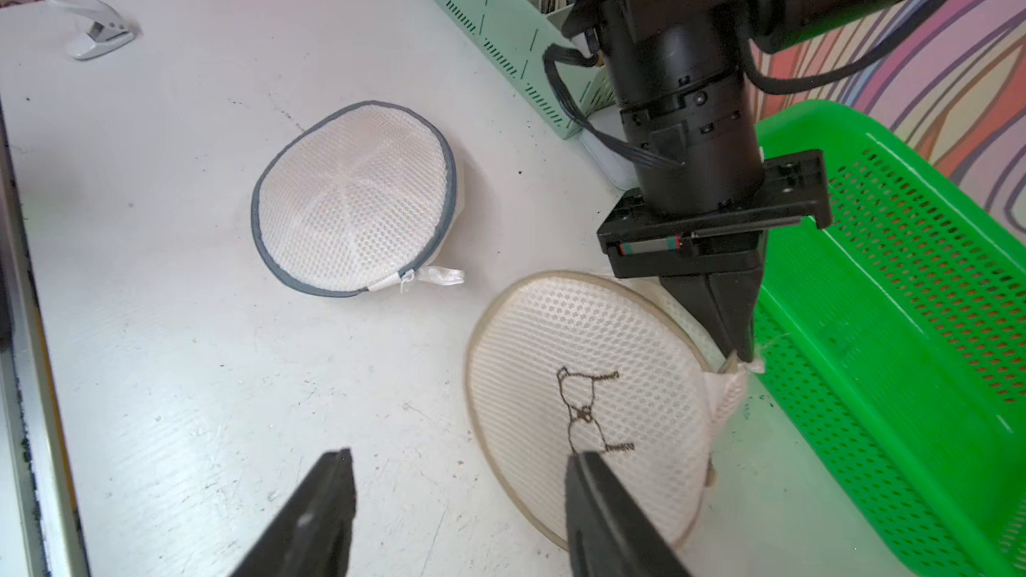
the grey bag @ (x=352, y=199) width across:
0.160 meters
depth order the basket @ (x=949, y=268) vs the grey bag @ (x=352, y=199) - farther:
the basket
Distance (the basket @ (x=949, y=268), the grey bag @ (x=352, y=199)):
0.548 meters
